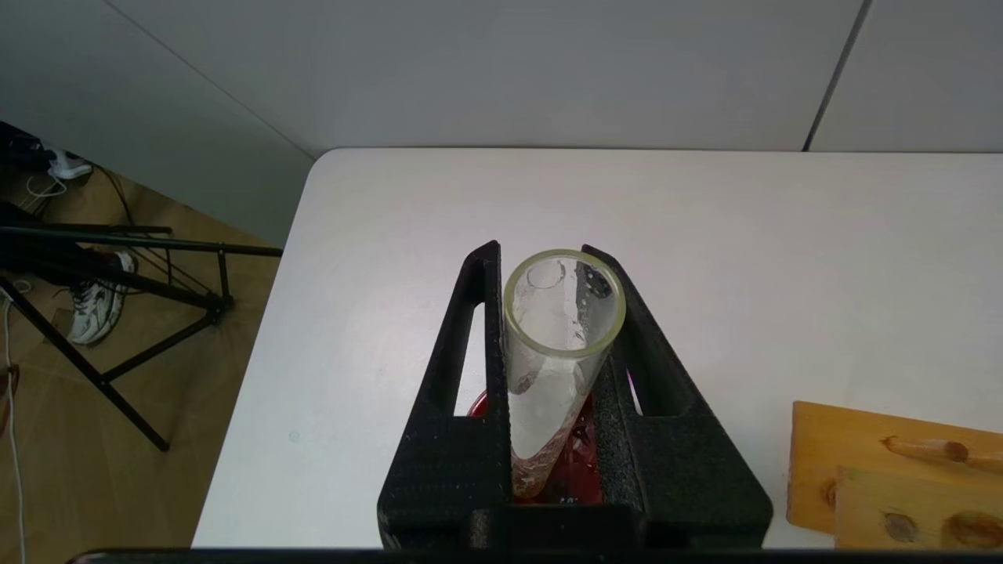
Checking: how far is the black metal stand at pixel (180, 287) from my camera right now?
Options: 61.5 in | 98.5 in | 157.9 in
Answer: 61.5 in
